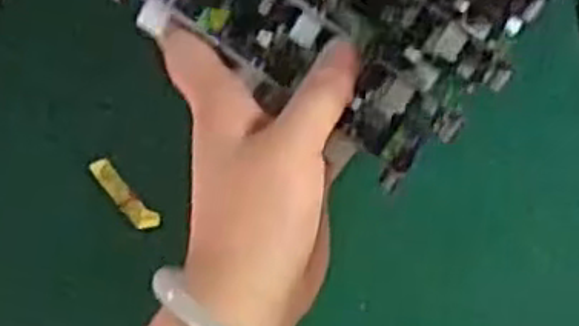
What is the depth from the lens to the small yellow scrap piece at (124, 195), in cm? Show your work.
Edges: (91, 162), (154, 230)
Actual size across the view ≈ 5.1 cm
Size in the image = √((154 - 91)² + (230 - 162)²) = 93 px
Focal length ≈ 1010 px
Distance from the camera = focal length · actual size / size in the image = 1010 · 5.1 / 93 = 55.4 cm
